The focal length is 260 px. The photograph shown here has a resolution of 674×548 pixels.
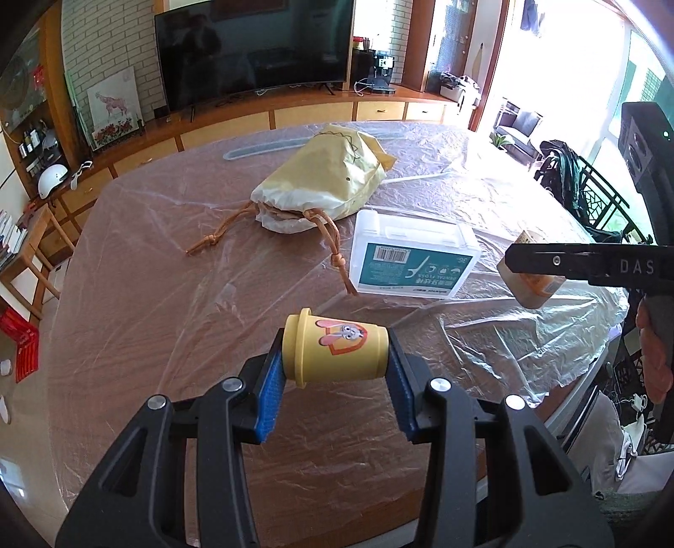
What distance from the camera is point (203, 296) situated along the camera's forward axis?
0.169 meters

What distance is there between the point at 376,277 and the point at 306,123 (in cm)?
164.5

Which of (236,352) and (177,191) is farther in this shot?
(177,191)

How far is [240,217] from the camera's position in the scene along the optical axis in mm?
218

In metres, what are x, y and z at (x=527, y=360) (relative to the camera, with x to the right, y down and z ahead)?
(0.148, 0.065, 0.150)

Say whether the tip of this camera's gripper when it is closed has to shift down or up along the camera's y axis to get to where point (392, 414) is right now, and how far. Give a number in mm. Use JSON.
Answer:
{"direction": "down", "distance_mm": 45}

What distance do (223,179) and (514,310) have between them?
31.5cm

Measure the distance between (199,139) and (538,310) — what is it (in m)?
1.635

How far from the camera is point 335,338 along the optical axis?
99 mm

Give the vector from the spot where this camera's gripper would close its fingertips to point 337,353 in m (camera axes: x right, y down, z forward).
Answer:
(0.001, -0.005, -0.034)

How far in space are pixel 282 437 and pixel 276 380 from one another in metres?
0.059

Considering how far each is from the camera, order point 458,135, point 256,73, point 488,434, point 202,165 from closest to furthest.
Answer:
point 488,434 → point 202,165 → point 458,135 → point 256,73

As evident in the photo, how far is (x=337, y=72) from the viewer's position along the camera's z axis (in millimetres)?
1396

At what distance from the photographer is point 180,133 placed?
1.116m

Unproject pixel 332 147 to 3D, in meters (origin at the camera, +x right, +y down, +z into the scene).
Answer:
(-0.001, -0.106, 0.194)

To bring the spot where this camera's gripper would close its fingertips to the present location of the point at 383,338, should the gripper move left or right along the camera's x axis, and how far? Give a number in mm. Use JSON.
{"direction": "right", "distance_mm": 21}

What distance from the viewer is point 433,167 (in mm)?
299

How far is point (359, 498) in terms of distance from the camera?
100mm

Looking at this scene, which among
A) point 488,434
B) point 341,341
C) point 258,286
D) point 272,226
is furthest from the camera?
point 272,226

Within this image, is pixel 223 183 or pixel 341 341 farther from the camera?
pixel 223 183

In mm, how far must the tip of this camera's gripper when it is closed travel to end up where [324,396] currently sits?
34

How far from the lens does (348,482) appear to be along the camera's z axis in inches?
4.19

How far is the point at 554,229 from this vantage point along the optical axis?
0.837 feet

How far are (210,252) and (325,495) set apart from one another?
0.190 metres

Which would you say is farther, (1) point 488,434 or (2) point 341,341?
(2) point 341,341

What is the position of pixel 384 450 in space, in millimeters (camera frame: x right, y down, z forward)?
(28, 97, 118)
